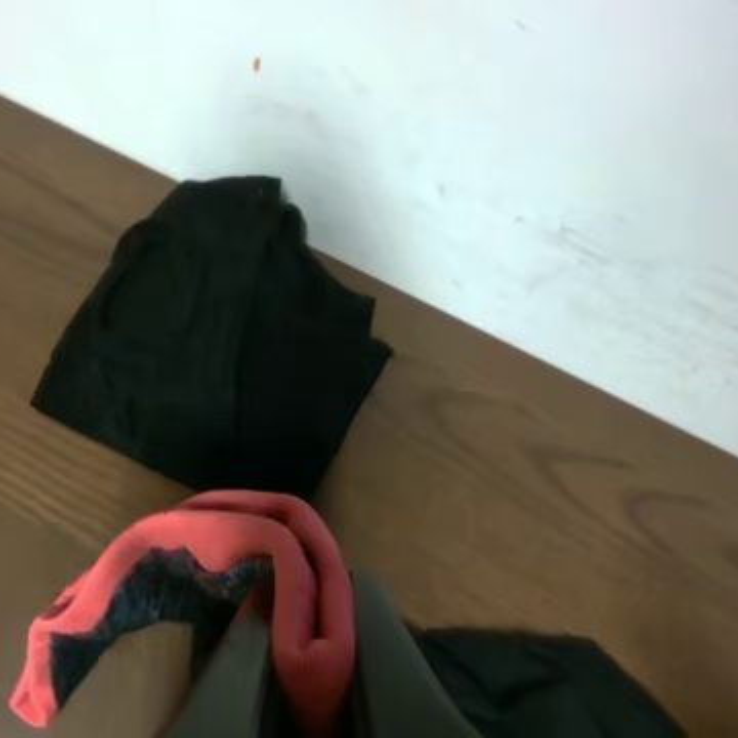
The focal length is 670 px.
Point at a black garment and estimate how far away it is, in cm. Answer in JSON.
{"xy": [216, 361], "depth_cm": 50.0}
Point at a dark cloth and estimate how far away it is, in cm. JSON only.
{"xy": [534, 685], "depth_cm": 50.4}
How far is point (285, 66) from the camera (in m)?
0.520
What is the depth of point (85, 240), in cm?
61.7
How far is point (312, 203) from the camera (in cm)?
62.0
